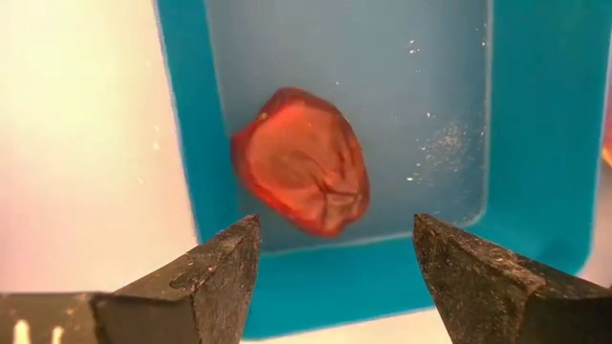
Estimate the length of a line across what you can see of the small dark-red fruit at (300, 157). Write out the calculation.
Actual size ≈ 6.8 cm
Edge pixels: (258, 117), (361, 215)
Size in pixels = sqrt((361 - 258)^2 + (215 - 117)^2) = 142 px
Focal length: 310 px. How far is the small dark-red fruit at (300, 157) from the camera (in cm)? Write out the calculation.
Distance from the camera = focal length * actual size / size in pixels = 310 * 6.8 / 142 = 14.8 cm
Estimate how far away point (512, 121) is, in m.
0.180
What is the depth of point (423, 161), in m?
0.198
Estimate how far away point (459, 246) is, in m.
0.078
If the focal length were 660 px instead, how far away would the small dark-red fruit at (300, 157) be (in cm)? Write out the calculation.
Distance from the camera = focal length * actual size / size in pixels = 660 * 6.8 / 142 = 31.6 cm
